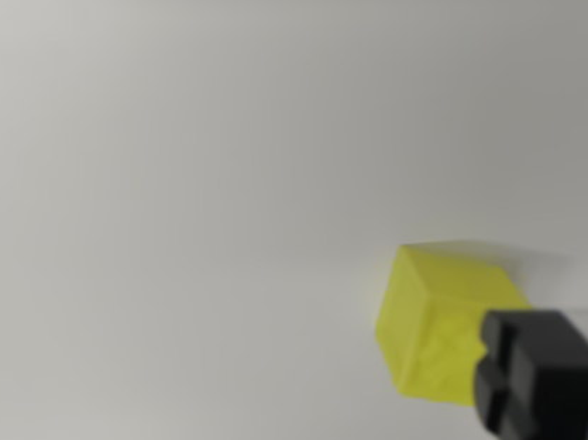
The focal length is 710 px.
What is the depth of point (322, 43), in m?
0.346
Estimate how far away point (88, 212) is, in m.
0.377
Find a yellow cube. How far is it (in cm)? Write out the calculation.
Position in the image: (440, 323)
Edge pixels: (437, 400), (466, 241)
Apparent size = sqrt((466 - 437)^2 + (400 - 241)^2) = 162 px
Real size ≈ 8.3 cm
Distance = focal length * real size / apparent size = 710 * 8.3 / 162 = 36.4 cm
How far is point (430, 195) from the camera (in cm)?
36.9
